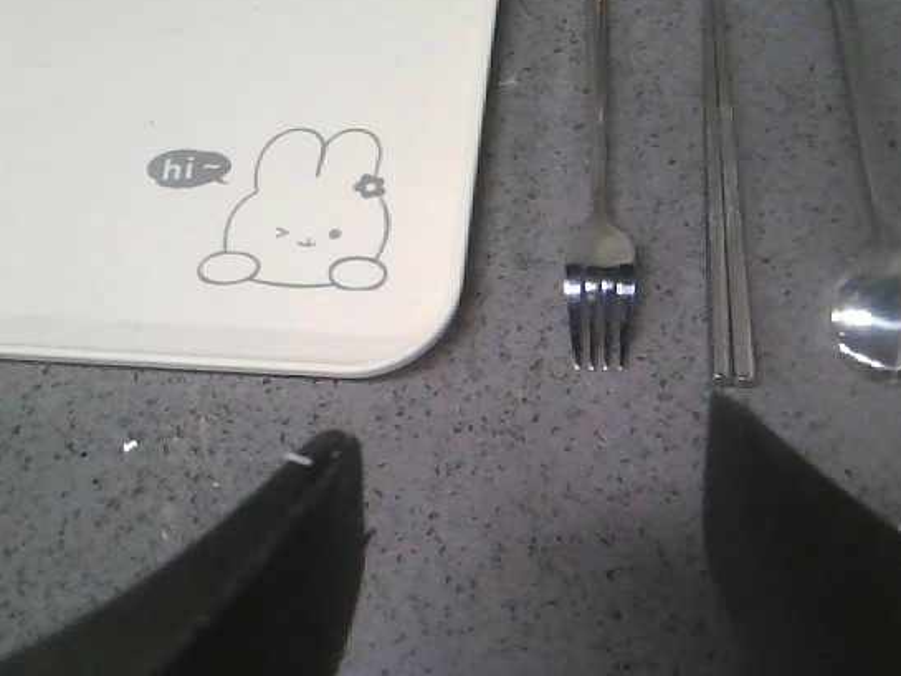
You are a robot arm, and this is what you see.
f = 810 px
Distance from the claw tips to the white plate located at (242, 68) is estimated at 27.8 centimetres.
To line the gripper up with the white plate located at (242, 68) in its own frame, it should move 12.1 centimetres left and 2.6 centimetres up.
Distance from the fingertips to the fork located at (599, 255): 17.7 centimetres.
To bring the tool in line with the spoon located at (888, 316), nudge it right.
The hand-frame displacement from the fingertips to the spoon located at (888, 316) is 11.8 centimetres right, 4.3 centimetres down and 15.3 centimetres forward.
